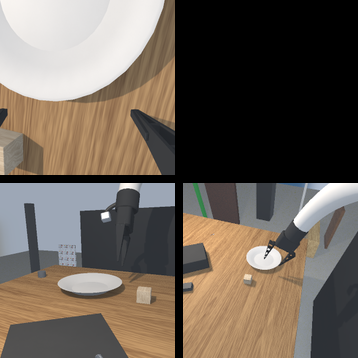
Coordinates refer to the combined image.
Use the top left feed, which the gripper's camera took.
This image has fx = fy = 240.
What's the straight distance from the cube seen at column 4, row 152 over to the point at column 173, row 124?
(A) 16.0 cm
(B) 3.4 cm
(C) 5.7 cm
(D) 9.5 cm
A

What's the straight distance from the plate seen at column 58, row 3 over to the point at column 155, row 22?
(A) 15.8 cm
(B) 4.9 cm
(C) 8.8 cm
C

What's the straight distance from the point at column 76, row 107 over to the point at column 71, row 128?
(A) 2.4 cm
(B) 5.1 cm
A

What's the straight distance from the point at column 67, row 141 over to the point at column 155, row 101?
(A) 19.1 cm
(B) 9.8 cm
B

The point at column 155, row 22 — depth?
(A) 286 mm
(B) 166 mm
B

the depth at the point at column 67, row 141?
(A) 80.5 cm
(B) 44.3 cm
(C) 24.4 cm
C

